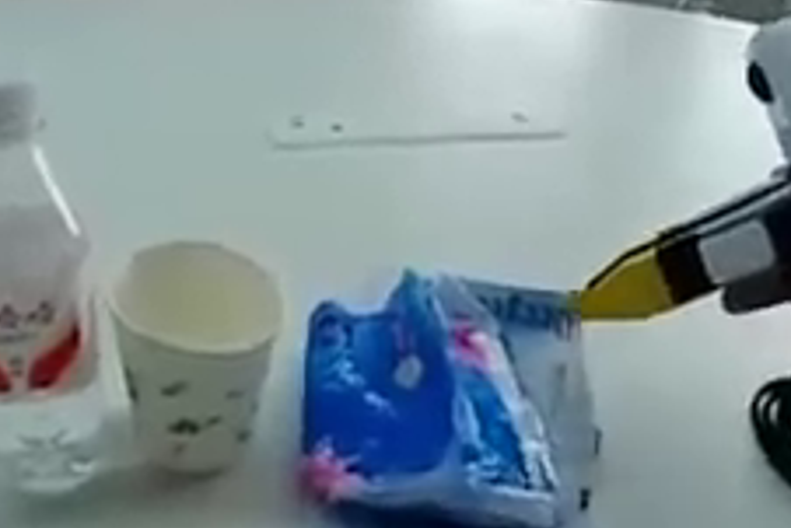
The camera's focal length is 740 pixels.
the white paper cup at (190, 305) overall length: 0.094 m
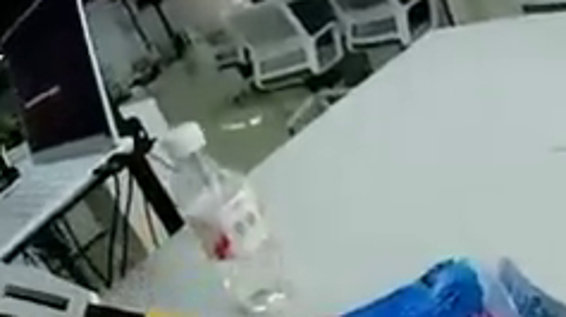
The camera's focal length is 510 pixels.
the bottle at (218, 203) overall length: 0.174 m
